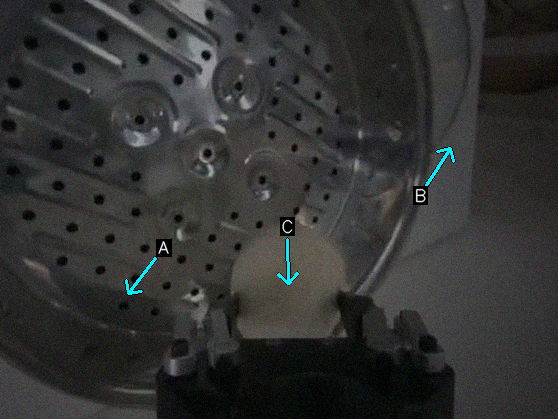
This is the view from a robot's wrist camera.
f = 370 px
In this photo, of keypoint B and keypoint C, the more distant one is keypoint B.
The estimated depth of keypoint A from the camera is 0.257 m.
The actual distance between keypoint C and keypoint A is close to 0.126 m.
